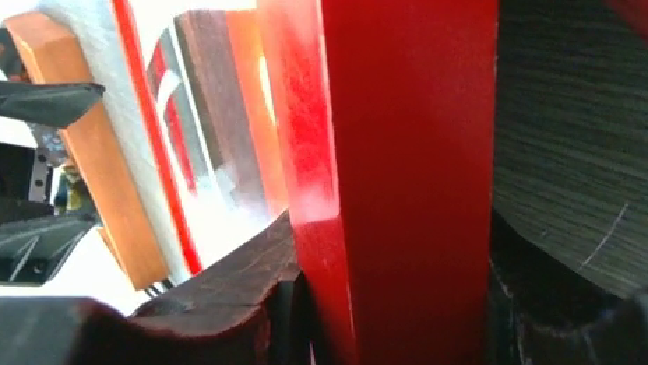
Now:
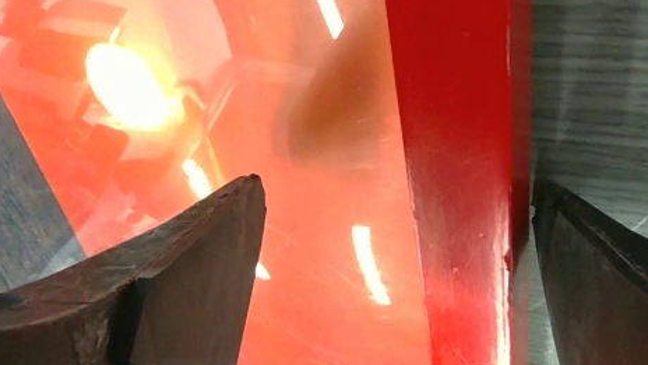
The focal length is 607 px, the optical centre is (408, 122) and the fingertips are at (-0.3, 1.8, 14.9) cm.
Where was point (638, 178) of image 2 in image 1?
[592, 193]
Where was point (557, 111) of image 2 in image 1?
[523, 115]
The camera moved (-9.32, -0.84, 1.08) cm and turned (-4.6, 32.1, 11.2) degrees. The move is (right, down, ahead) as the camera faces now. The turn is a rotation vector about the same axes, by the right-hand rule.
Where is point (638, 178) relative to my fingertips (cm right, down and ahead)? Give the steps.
Match in image 1: (592, 193)
Lens distortion: small
Without the rotation = (592, 193) rotated by (4.6, -32.1, -11.2) degrees = (250, 140)
Disparity in x = 250 - 638 = -388 px
Pixels from centre = 250 - 408 = -158 px
Depth = (focal length · move right - pixels from centre · move ahead) / disparity = (607 · (-9.32) - (-158) · 1.08) / (-388) = (-5657.24 - (-170.64)) / (-388) = -5486.6 / (-388) = 14.1 cm
Right of the camera = (x - centre x) · depth / focal length = (638 - 408) · 14.1 / 607 = 5.3 cm
Down from the camera = (y - centre y) · depth / focal length = (178 - 122) · 14.1 / 607 = 1.3 cm
Offset = (right, down, depth) - fingertips = (5.3, 1.3, 14.1) - (-0.3, 1.8, 14.9) = (5.6, -0.5, -0.8) cm
Between the fingers? no
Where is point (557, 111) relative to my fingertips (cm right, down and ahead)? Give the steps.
Match in image 1: (523, 115)
Lens distortion: small
Without the rotation = (523, 115) rotated by (4.6, -32.1, -11.2) degrees = (163, 75)
Disparity in x = 163 - 557 = -394 px
Pixels from centre = 163 - 408 = -245 px
Depth = (focal length · move right - pixels from centre · move ahead) / disparity = (607 · (-9.32) - (-245) · 1.08) / (-394) = (-5657.24 - (-264.6)) / (-394) = -5392.64 / (-394) = 13.7 cm
Right of the camera = (x - centre x) · depth / focal length = (557 - 408) · 13.7 / 607 = 3.4 cm
Down from the camera = (y - centre y) · depth / focal length = (111 - 122) · 13.7 / 607 = -0.2 cm
Offset = (right, down, depth) - fingertips = (3.4, -0.2, 13.7) - (-0.3, 1.8, 14.9) = (3.7, -2.0, -1.2) cm
Between the fingers? no
